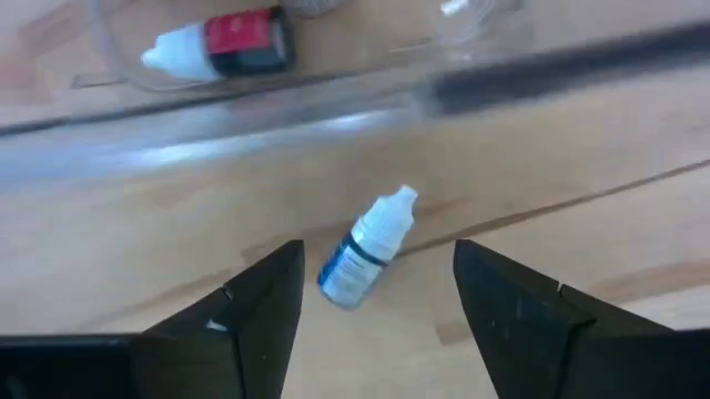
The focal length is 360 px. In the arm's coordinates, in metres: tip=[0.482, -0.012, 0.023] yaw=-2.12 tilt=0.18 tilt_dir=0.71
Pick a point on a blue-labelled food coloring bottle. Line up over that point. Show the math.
Blue-labelled food coloring bottle: at (363, 249)
Going straight down, the gripper lands at: (393, 235)
Error right in the image ≈ -0.010 m
Error up in the image ≈ -0.005 m
Image right, in the arm's axes = (cos(yaw), sin(yaw)) = (cos(-2.12), sin(-2.12)) = (-0.522, -0.853)
Image up, in the arm's axes = (-sin(yaw), cos(yaw)) = (0.853, -0.522)
Move = error right × image right + error up × image up = -0.010 × (-0.522, -0.853) + (-0.005) × (0.853, -0.522) = (0.001, 0.011) m
Goal = tip + move = (0.482, -0.012) + (0.001, 0.011) = (0.483, -0.001) m
Length of the move = √(0.001² + 0.011²) = 0.011 m
Already lined up (within 0.02 m)? 0.011 < 0.02, so yes
